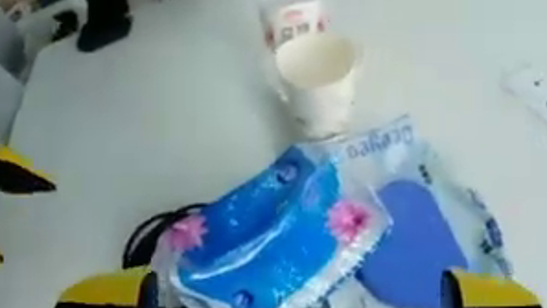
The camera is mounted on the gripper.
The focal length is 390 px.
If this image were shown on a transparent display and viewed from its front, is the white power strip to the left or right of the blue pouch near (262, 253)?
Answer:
Right.
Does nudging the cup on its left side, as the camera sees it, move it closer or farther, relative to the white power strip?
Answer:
Closer.
